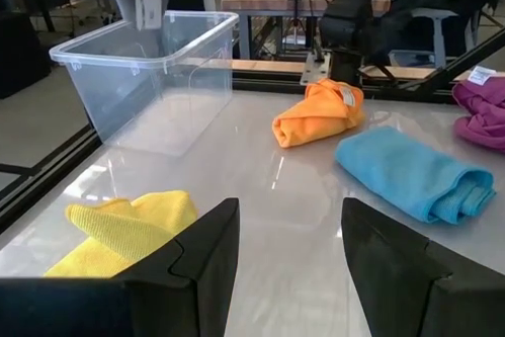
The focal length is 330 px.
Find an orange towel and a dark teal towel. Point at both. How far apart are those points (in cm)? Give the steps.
Orange towel: at (328, 112), depth ≈ 47.2 cm
Dark teal towel: at (436, 186), depth ≈ 35.4 cm
Difference across the image ≈ 13.5 cm
Depth difference = 47.2 - 35.4 = 11.8 cm
Total distance = √(difference across the image² + depth difference²) = √(13.5² + 11.8²) = 17.9 cm
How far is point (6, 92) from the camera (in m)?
2.995
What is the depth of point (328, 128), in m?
0.483
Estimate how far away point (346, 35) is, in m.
0.526
